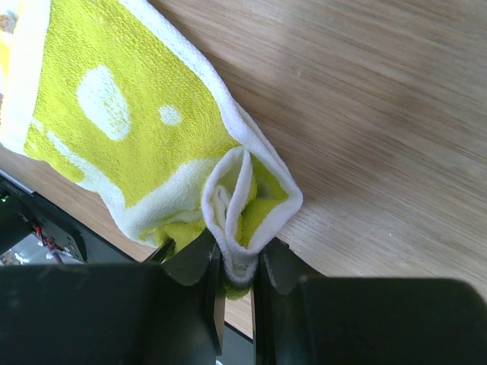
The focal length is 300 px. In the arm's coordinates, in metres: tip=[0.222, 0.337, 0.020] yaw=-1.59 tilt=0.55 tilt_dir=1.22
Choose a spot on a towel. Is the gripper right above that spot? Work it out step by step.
Towel: at (114, 100)
Spot straight below the gripper: (246, 208)
Gap right in the picture ~ -0.063 m
Gap up in the picture ~ 0.050 m
Picture right, in the arm's axes = (cos(yaw), sin(yaw)) = (cos(-1.59), sin(-1.59)) = (-0.019, -1.000)
Picture up, in the arm's axes = (-sin(yaw), cos(yaw)) = (1.000, -0.019)
Move = gap right * picture right + gap up * picture up = -0.063 * (-0.019, -1.000) + 0.050 * (1.000, -0.019) = (0.051, 0.062) m
Target = tip + move = (0.222, 0.337) + (0.051, 0.062) = (0.273, 0.399) m
Distance to move = sqrt(0.051**2 + 0.062**2) = 0.080 m
Lined up (within 0.02 m)? 0.080 >= 0.02, so no
